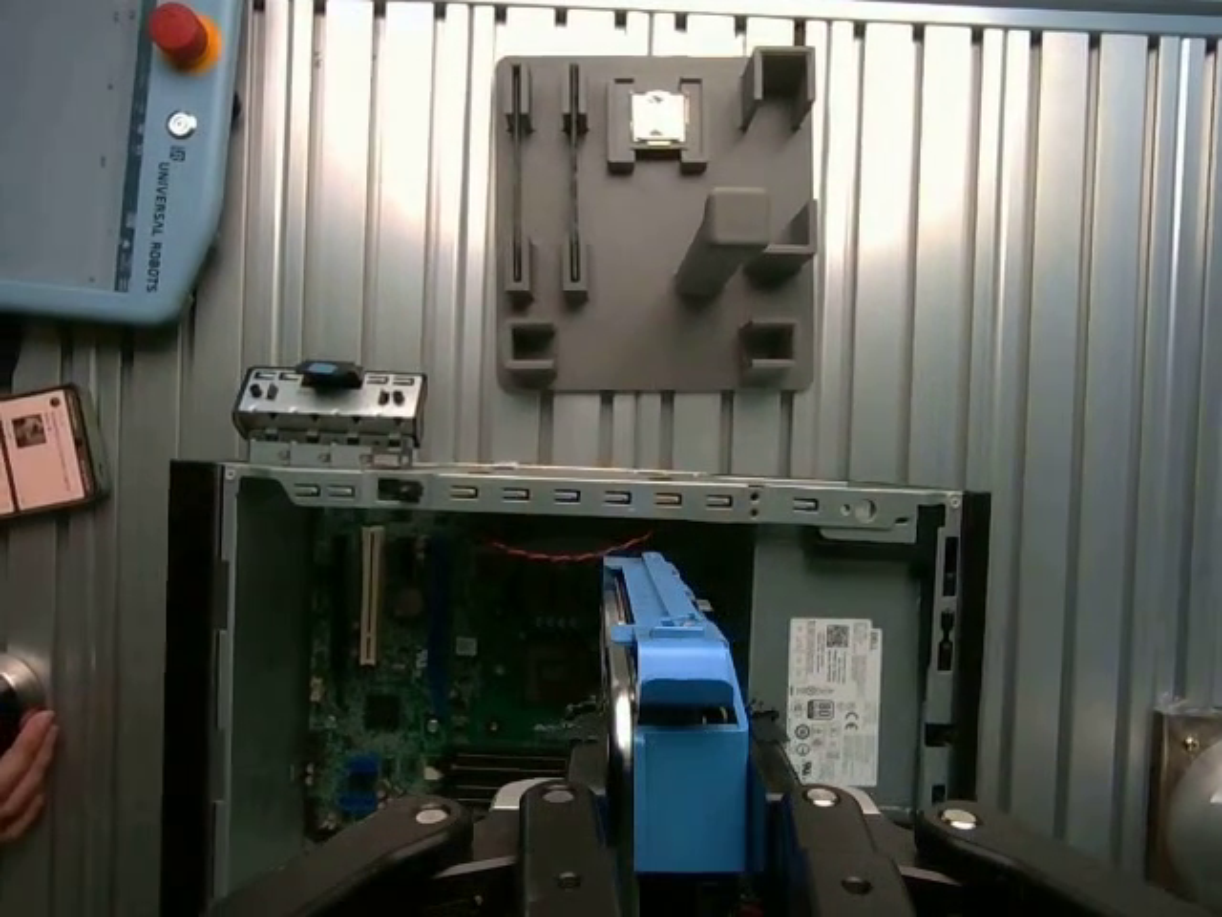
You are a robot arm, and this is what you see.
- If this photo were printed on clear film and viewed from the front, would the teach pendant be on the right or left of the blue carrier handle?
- left
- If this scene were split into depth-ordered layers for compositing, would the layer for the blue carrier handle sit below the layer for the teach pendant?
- no
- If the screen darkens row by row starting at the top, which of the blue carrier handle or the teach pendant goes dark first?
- the teach pendant
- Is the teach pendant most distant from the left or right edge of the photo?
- right
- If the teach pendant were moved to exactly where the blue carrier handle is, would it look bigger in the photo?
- yes
